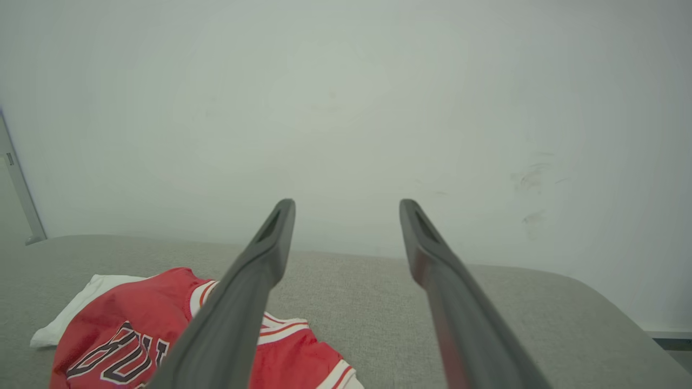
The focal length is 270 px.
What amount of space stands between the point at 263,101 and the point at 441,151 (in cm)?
41.8

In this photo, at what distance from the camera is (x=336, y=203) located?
0.648m

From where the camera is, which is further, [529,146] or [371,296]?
[529,146]

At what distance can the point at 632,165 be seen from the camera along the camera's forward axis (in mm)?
524

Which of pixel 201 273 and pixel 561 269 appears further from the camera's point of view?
pixel 561 269

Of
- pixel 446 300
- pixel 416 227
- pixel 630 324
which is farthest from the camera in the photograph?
pixel 630 324

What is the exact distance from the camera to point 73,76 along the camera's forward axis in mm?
657

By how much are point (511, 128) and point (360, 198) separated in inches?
14.01

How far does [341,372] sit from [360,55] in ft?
1.794

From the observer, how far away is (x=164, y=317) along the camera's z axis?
241 mm

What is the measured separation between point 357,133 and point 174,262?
43.1cm

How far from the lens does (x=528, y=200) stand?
1.900 ft

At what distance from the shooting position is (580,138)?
52.6 centimetres

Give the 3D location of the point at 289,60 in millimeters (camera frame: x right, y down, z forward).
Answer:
(-119, -285, 570)

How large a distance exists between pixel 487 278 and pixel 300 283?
29.3 cm

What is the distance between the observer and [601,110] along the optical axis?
0.505 m

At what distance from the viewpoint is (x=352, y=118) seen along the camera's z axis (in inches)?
23.04

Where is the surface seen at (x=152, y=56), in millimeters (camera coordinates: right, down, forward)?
(-458, -321, 612)

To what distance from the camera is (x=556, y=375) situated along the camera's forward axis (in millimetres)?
249

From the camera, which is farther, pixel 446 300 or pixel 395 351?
pixel 395 351

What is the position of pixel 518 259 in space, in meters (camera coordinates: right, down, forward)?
(0.418, 0.163, 0.621)

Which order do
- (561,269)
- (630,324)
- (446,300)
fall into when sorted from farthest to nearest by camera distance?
(561,269) → (630,324) → (446,300)

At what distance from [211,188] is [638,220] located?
3.338 ft
